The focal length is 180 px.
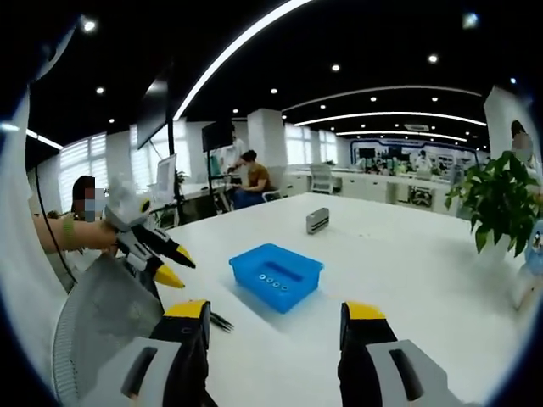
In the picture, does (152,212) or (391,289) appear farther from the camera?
(152,212)

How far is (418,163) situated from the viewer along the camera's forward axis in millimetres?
3640

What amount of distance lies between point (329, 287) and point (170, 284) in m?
0.296

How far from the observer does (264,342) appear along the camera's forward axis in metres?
0.224

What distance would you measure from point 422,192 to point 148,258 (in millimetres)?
5318

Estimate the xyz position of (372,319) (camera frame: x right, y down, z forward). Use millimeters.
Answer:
(72, 74, 101)

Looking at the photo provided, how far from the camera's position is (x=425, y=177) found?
3040 mm

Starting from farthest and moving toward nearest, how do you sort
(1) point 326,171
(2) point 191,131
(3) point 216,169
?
(2) point 191,131
(1) point 326,171
(3) point 216,169

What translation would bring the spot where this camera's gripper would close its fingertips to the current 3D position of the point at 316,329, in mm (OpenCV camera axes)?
(64, 117, 116)

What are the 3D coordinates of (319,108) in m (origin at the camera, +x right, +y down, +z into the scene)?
(1.227, -2.947, 4.067)

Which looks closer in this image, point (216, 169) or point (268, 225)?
point (268, 225)

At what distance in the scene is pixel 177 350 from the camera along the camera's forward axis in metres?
0.070

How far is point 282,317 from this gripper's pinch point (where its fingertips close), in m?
0.186

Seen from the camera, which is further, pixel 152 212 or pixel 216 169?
pixel 216 169

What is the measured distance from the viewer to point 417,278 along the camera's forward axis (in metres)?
0.302

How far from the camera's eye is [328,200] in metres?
1.089

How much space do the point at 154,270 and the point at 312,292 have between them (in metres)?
0.287

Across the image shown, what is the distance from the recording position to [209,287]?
35.8 cm

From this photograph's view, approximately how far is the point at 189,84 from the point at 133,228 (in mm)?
3301

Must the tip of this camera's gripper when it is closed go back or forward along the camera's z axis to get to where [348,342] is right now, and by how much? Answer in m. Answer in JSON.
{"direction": "back", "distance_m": 0.039}

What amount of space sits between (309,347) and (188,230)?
68.2 centimetres

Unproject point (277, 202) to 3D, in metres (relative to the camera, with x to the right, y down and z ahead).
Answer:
(0.020, -0.097, 1.123)

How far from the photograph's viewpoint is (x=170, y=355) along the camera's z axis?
0.063 m

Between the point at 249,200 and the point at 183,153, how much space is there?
2853 millimetres

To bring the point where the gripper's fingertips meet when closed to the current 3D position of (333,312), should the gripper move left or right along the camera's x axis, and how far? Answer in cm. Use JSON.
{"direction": "right", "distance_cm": 10.2}

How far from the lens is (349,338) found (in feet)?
0.284

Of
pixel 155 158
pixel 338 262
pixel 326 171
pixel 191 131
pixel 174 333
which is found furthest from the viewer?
pixel 191 131
